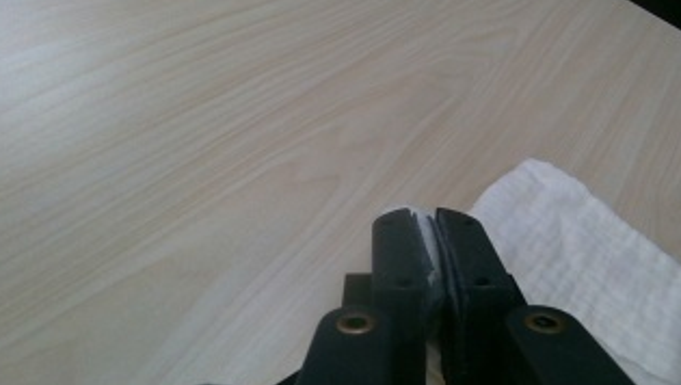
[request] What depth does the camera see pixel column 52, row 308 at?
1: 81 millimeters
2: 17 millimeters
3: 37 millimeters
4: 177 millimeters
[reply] 4: 177 millimeters
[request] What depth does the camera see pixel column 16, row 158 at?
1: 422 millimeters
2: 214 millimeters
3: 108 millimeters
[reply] 2: 214 millimeters
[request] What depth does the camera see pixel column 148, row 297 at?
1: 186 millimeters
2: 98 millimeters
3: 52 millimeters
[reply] 1: 186 millimeters
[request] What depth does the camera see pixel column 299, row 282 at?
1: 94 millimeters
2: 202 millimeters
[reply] 2: 202 millimeters
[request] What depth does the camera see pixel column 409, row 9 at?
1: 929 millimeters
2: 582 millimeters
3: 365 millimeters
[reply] 3: 365 millimeters
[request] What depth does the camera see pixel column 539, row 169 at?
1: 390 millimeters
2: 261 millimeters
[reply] 2: 261 millimeters
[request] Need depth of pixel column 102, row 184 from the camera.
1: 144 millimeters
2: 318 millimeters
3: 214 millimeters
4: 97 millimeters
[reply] 3: 214 millimeters
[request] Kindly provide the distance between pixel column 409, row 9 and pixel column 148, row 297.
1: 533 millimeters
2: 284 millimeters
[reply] 2: 284 millimeters
